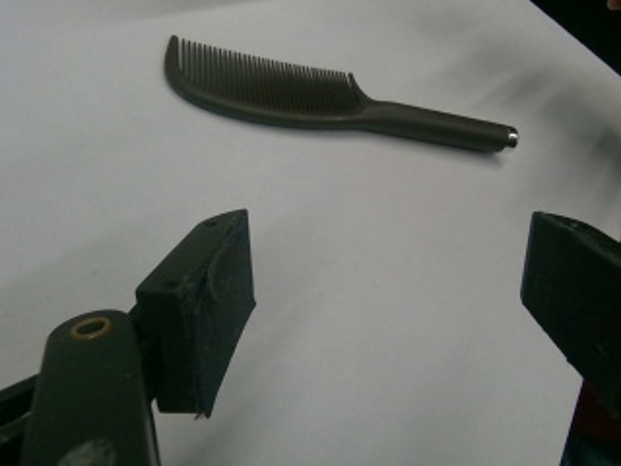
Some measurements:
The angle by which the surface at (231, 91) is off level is 6°.
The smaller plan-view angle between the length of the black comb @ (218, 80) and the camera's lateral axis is 9°.
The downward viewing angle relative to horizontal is 52°.
